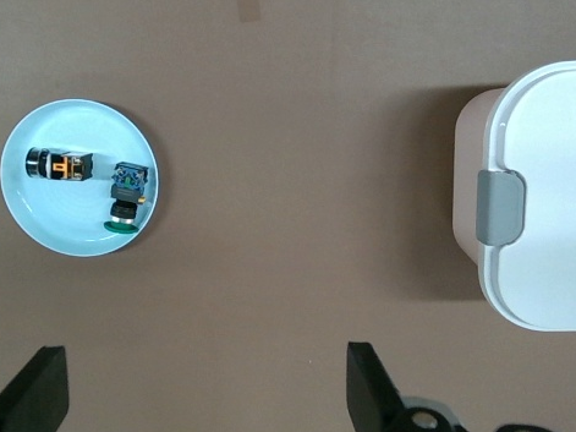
the lid seen at (x=552, y=224) lateral position vs fingertips (centimetres):
27.4 to the right
fingertips to the light blue plate seen at (x=62, y=214) (centimetres):
45.0
approach-axis distance from fingertips to the lid seen at (x=552, y=224) (centimetres):
23.4
